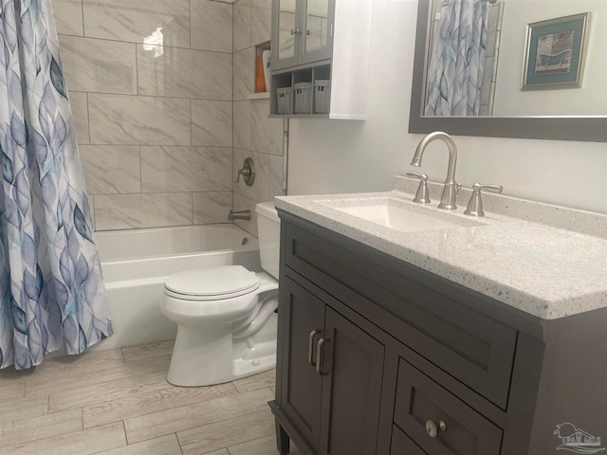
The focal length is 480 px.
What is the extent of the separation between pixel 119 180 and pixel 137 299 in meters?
1.02

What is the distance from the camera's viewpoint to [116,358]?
2.39 m

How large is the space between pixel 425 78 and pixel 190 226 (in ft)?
7.33

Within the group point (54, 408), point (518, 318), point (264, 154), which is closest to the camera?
point (518, 318)

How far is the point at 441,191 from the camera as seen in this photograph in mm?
1564

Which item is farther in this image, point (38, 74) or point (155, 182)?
point (155, 182)

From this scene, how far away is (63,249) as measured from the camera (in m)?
2.18

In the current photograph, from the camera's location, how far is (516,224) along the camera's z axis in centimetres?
126

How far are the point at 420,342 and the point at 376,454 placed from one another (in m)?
0.37

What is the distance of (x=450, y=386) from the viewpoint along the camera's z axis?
909 millimetres

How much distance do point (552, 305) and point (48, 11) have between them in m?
2.26

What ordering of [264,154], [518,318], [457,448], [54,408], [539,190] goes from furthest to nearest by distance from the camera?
[264,154] > [54,408] > [539,190] > [457,448] > [518,318]

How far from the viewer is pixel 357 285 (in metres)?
1.18

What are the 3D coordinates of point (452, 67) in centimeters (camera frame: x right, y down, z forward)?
(49, -52, 155)

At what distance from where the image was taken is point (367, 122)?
6.39 feet

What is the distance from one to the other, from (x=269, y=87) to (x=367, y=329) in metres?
1.67

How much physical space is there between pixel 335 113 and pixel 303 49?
340 mm

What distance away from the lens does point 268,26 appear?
272 centimetres

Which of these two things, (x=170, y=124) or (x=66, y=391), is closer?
(x=66, y=391)

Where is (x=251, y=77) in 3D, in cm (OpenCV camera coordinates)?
(-33, -96, 304)

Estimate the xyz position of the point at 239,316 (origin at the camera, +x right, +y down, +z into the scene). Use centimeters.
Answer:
(-29, 40, 215)

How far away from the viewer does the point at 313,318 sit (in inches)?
55.6

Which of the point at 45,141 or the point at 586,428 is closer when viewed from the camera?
the point at 586,428
